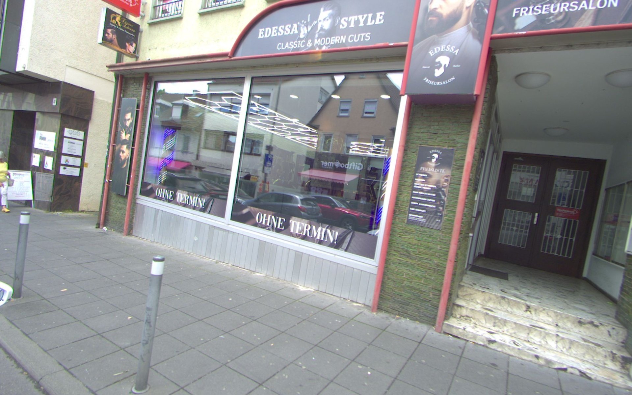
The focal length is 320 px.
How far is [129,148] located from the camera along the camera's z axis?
7.18 m

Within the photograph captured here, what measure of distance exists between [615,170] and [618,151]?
1.32 ft

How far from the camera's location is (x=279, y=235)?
5141mm

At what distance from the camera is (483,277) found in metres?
5.00

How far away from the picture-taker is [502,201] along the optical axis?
7.36 meters

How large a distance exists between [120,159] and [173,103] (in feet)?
5.61

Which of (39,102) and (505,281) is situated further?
(39,102)

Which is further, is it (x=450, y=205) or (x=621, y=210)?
(x=621, y=210)

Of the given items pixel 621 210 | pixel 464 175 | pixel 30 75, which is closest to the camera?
pixel 464 175

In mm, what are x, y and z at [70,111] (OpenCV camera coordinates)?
(-7180, -2649, 9464)

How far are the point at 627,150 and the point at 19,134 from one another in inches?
673

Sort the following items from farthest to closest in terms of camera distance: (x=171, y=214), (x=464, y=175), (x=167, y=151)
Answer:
(x=167, y=151) → (x=171, y=214) → (x=464, y=175)

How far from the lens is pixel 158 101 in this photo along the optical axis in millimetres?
7275

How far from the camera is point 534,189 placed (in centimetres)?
708

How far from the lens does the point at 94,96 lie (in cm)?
1008

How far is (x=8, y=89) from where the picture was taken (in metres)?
11.5

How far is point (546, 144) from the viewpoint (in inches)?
275

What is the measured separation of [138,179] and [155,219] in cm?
105

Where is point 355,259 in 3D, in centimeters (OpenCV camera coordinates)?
(52, 71, 444)

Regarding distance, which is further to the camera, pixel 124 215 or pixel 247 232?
pixel 124 215

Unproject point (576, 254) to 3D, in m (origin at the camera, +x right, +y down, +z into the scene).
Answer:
(5.29, 0.95, 6.62)

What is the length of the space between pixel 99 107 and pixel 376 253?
10335 mm

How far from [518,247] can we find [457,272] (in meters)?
4.41
